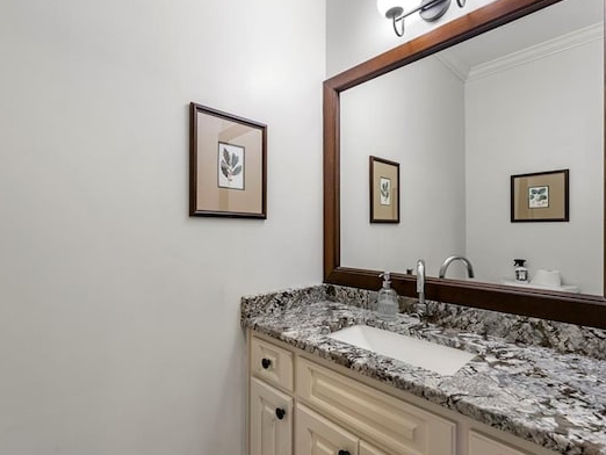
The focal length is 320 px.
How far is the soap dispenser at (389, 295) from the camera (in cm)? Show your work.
Edges: (388, 271), (388, 319)
Actual size ~ 20.9 cm
Size in the image = 319 - 271 = 48 px
Depth = focal length * actual size / size in the image = 320 * 20.9 / 48 = 139.3 cm
